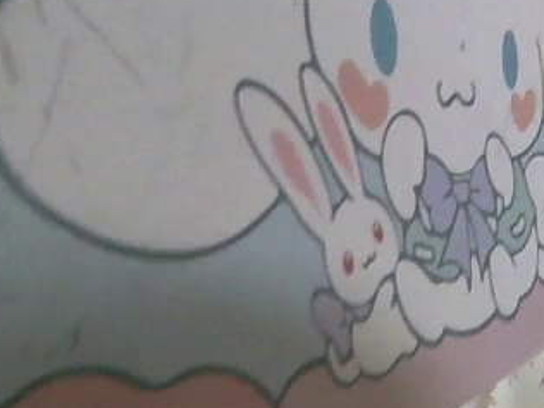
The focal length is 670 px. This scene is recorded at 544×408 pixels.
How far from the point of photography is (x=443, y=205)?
0.278 feet

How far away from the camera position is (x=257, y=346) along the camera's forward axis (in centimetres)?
5.6

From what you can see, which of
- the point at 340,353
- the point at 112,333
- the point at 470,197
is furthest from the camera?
the point at 470,197

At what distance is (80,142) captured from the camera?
4.3 cm

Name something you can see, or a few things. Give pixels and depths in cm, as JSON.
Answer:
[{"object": "pale blue cartoon tin", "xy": [190, 124], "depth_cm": 5.2}]

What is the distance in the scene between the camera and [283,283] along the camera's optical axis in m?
0.059

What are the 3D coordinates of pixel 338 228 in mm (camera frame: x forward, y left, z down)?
(67, -6, 2)

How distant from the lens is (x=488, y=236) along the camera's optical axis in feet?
0.308

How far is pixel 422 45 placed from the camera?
0.083 meters

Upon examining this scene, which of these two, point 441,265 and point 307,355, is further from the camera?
point 441,265

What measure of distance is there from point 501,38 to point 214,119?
0.201 ft

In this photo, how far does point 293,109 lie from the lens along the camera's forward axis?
6.3cm

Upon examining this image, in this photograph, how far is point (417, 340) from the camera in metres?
0.077

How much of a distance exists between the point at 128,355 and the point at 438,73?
0.186 ft

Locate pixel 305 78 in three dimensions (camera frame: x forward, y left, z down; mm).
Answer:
(65, -3, -12)

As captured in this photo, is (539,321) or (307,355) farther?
(539,321)

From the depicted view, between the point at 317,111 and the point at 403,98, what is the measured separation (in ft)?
0.055
